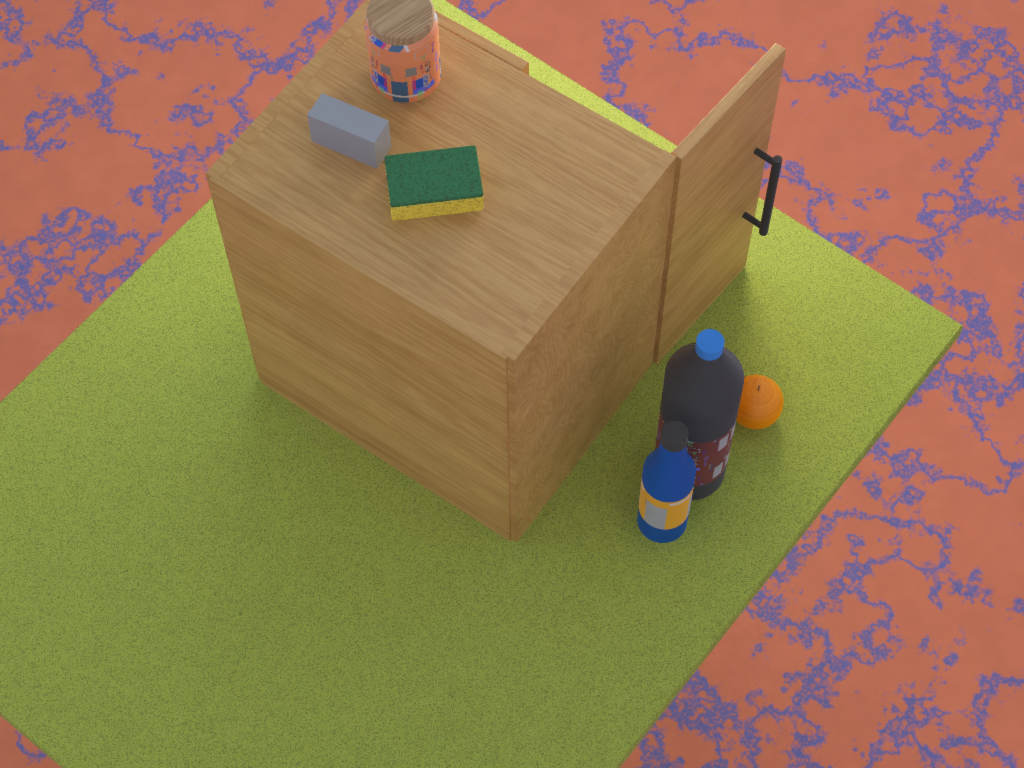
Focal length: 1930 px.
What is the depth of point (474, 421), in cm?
207.2
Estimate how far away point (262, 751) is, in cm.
217.4
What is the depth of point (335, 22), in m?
3.68
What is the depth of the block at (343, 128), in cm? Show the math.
Real span ≈ 9.2 cm
Opposite edges: (308, 113), (390, 148)
Apparent span = √((390 − 308)² + (148 − 113)²) = 89 px
Distance = focal length × real span ÷ apparent span = 1930 × 9.2 ÷ 89 = 199.5 cm
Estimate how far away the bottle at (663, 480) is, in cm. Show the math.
Real span ≈ 5.7 cm
Opposite edges: (642, 478), (693, 485)
Apparent span = √((693 − 642)² + (485 − 478)²) = 51 px
Distance = focal length × real span ÷ apparent span = 1930 × 5.7 ÷ 51 = 215.7 cm
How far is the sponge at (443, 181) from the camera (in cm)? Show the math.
Real span ≈ 9.4 cm
Opposite edges: (388, 188), (480, 177)
Apparent span = √((480 − 388)² + (188 − 177)²) = 93 px
Distance = focal length × real span ÷ apparent span = 1930 × 9.4 ÷ 93 = 195.1 cm
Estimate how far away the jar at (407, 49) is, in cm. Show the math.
Real span ≈ 7.3 cm
Opposite edges: (368, 52), (439, 48)
Apparent span = √((439 − 368)² + (52 − 48)²) = 71 px
Distance = focal length × real span ÷ apparent span = 1930 × 7.3 ÷ 71 = 198.4 cm
